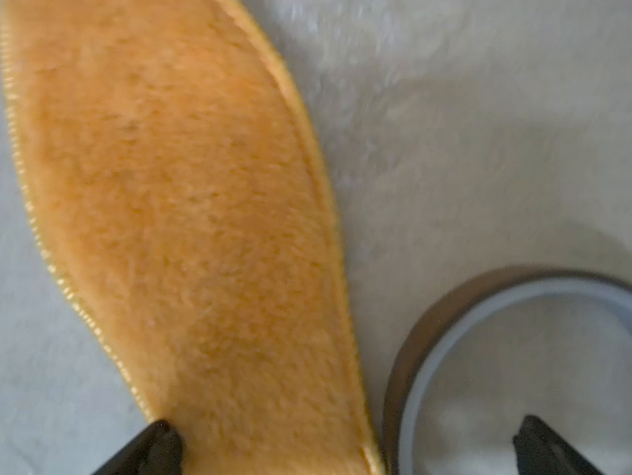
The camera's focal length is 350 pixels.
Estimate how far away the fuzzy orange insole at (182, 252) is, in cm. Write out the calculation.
Physical span ≈ 7.6 cm
Edges: (58, 282), (335, 217)
Apparent span = √((335 − 58)² + (282 − 217)²) = 285 px
Distance = focal length × physical span ÷ apparent span = 350 × 7.6 ÷ 285 = 9.3 cm
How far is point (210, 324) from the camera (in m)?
0.092
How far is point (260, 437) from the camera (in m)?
0.092
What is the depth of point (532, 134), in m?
0.102
